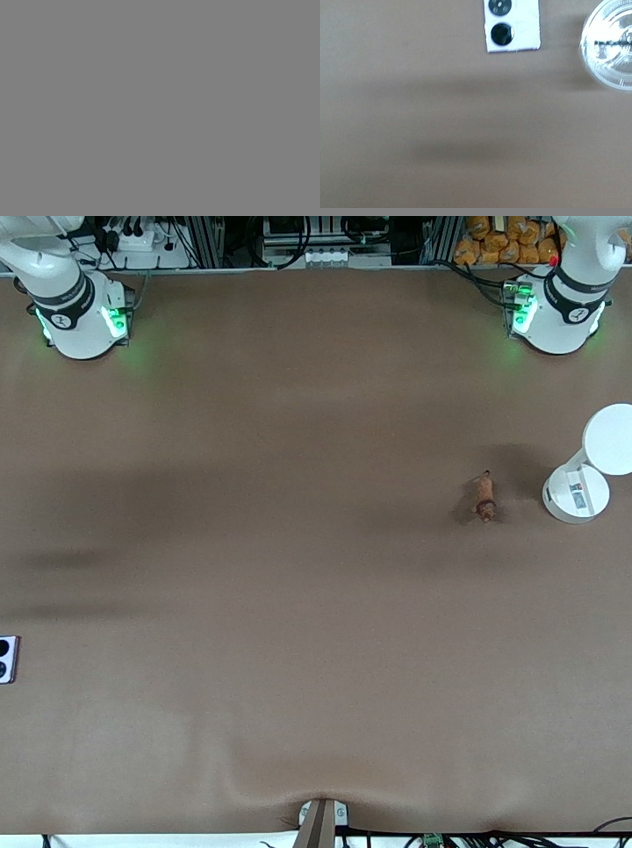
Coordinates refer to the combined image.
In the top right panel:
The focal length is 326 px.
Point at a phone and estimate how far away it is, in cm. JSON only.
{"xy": [512, 19], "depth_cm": 44.7}
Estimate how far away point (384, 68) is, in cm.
49.6
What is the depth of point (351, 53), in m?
0.498
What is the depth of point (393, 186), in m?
0.542
